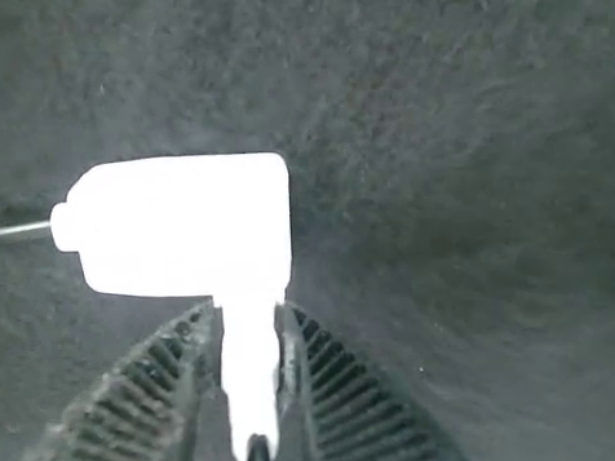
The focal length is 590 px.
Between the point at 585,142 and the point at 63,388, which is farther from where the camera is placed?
the point at 63,388

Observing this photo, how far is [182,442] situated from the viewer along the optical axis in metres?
0.091

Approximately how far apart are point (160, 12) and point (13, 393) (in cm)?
12.2

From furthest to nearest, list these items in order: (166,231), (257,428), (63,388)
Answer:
(63,388) → (166,231) → (257,428)

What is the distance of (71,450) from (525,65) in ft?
0.382

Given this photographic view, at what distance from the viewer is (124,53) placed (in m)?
0.131

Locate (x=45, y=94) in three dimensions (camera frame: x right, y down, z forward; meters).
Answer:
(-0.061, -0.031, 0.135)

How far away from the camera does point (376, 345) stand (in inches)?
6.46

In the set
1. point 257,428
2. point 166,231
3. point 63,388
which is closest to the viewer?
point 257,428

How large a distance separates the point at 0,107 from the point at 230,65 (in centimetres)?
5.6

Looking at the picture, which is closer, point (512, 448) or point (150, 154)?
point (150, 154)

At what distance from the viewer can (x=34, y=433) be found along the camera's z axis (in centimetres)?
18.1

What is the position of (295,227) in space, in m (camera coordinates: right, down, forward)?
(-0.003, -0.001, 0.149)

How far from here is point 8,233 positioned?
15.0 cm

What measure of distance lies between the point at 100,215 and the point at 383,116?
69 mm

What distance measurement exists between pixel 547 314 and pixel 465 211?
0.039m

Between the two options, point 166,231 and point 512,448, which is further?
point 512,448

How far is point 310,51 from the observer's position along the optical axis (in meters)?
0.130

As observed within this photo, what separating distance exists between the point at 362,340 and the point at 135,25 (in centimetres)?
9.9

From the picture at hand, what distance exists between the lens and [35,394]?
0.571ft

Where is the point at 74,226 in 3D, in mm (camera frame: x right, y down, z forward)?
(-55, -1, 137)

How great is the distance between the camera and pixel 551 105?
13.5 centimetres

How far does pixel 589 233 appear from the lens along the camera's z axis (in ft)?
0.488
